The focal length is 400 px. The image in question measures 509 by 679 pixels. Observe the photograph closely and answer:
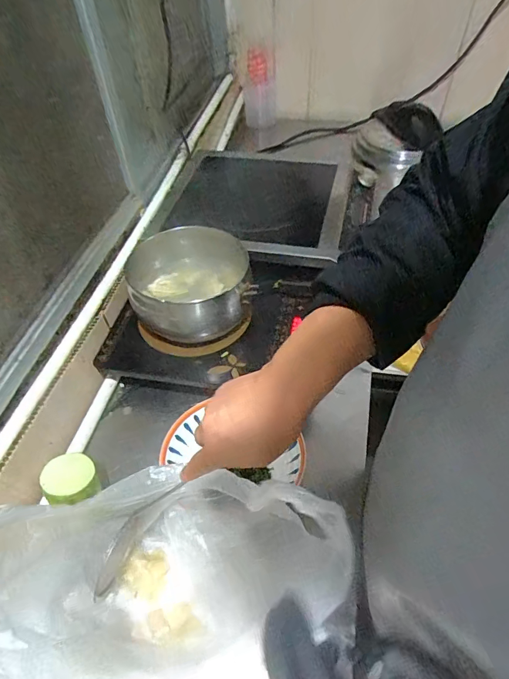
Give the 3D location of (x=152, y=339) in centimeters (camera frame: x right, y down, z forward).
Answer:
(-16.4, 0.9, 66.0)

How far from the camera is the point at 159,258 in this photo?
2.398 ft

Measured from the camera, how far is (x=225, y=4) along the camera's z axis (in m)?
1.371

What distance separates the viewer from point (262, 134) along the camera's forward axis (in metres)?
1.578

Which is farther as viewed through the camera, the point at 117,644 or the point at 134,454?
the point at 134,454

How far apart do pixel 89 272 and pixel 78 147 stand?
0.217 metres

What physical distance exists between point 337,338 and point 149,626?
1.294 feet

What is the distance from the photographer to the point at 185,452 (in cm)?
54.4

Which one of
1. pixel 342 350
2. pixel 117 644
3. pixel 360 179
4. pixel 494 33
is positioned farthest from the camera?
pixel 494 33

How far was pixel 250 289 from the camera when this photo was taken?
625 mm

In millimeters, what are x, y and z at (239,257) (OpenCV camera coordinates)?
(-24, -134, 748)

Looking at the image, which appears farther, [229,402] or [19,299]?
[19,299]

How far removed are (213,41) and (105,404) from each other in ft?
4.066

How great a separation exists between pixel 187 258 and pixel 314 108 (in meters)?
1.157

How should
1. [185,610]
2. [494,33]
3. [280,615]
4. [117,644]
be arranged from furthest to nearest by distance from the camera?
[494,33] → [185,610] → [117,644] → [280,615]

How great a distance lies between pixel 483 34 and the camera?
1.223 metres

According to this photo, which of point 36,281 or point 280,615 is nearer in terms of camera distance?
point 280,615

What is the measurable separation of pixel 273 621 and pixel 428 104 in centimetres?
151.3

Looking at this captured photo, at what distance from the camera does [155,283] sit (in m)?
0.726

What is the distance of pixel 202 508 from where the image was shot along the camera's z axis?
41.3cm

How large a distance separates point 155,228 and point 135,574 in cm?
70.4

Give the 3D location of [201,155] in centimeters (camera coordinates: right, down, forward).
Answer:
(-13.0, -43.7, 109.7)

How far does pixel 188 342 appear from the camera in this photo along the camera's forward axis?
648 millimetres
